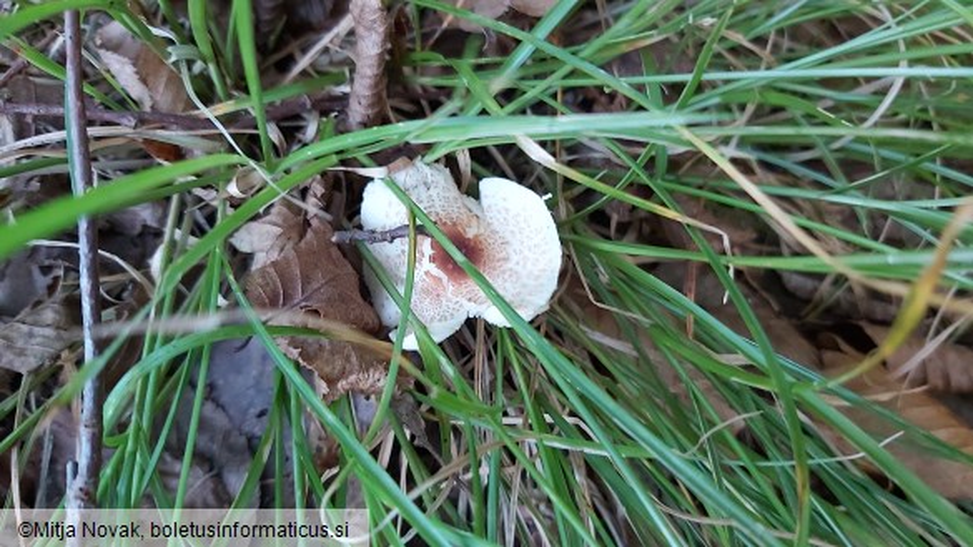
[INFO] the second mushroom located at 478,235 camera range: 24 cm
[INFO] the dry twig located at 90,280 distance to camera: 21 cm
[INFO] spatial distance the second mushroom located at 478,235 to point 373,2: 6 cm
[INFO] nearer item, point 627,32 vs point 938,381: point 627,32
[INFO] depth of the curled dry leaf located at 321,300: 24 cm
